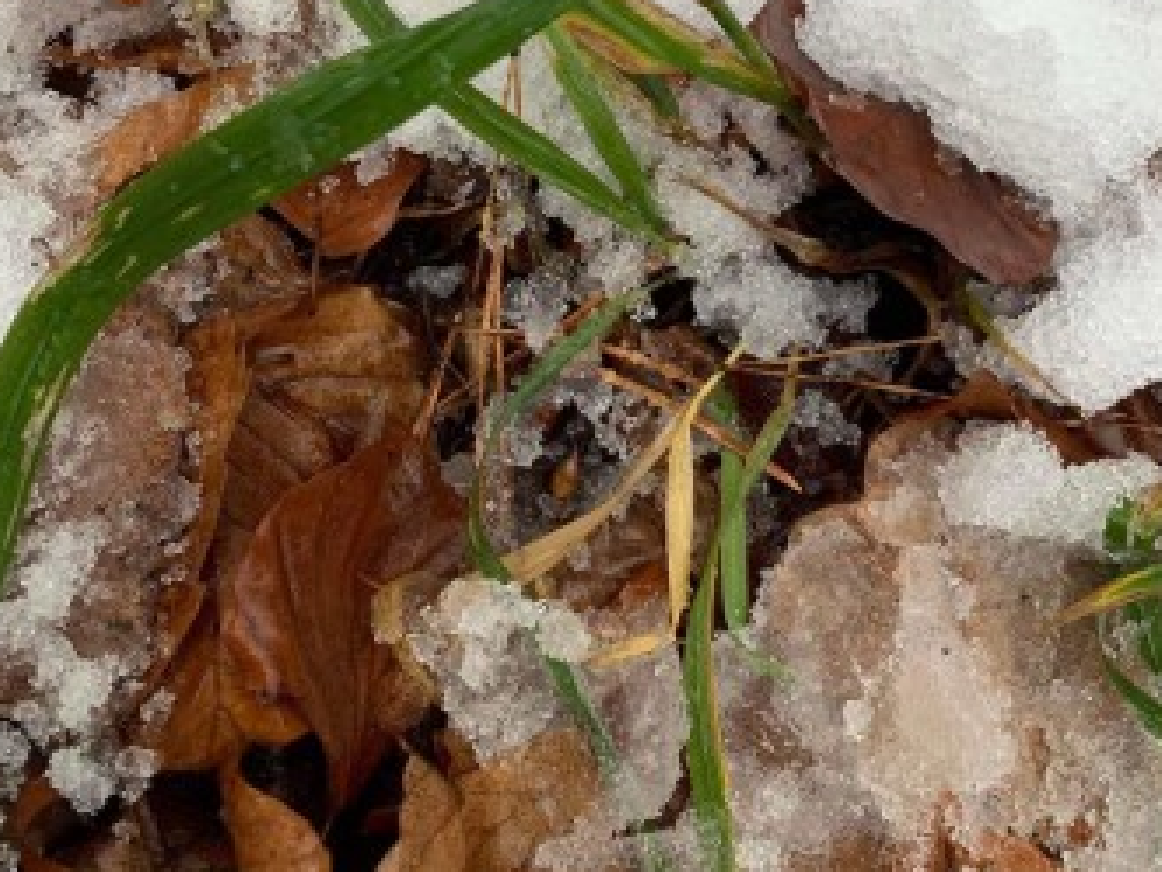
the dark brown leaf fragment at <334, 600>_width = 31 mm
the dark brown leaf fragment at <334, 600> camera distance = 384 mm
